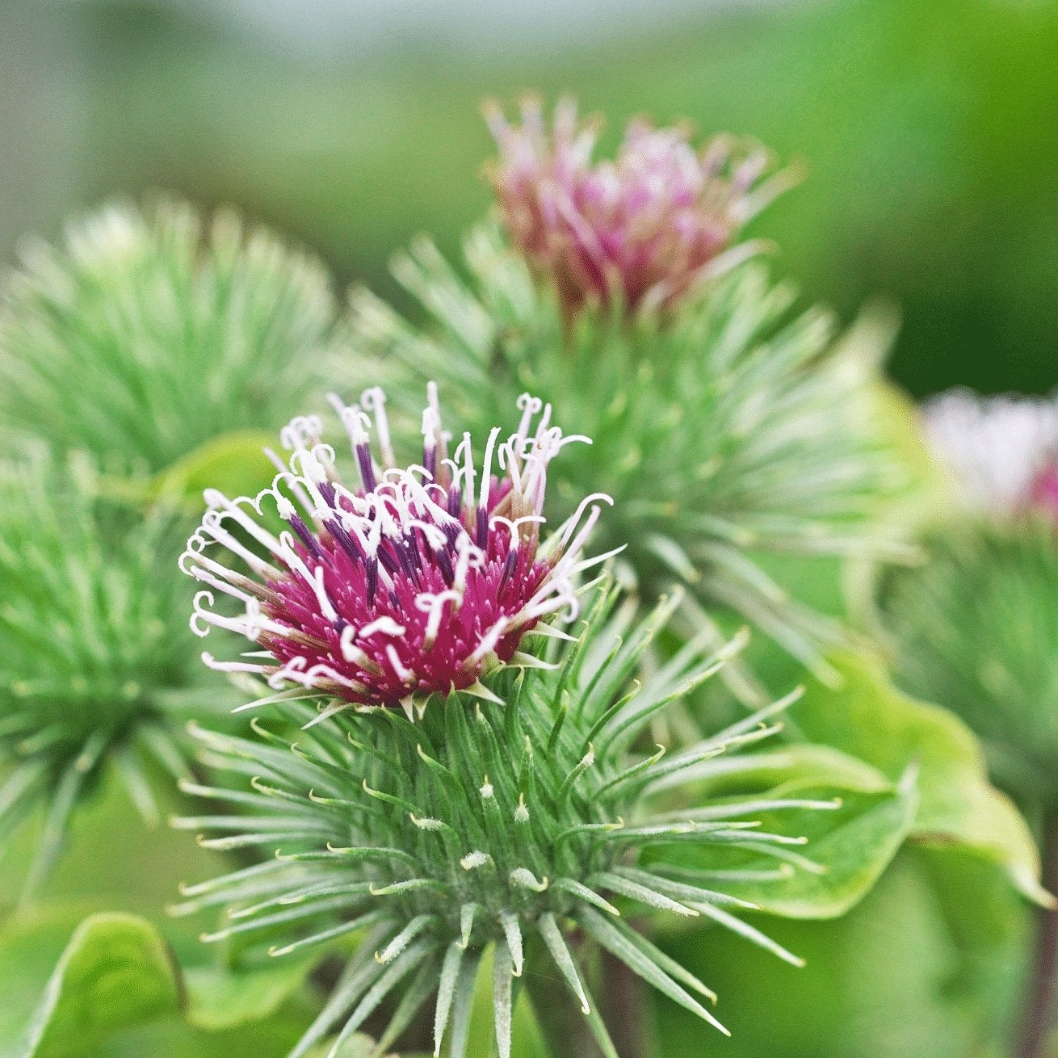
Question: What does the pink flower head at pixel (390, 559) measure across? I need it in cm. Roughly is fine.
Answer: Roughly 2 cm.

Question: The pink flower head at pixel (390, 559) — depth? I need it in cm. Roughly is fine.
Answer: Roughly 12 cm.

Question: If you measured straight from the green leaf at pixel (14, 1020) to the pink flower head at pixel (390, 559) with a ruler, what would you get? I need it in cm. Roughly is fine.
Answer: Roughly 3 cm.

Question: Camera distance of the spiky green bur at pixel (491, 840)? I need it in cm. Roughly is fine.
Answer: Roughly 12 cm.

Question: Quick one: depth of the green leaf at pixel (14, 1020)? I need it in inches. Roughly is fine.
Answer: Roughly 5 in.

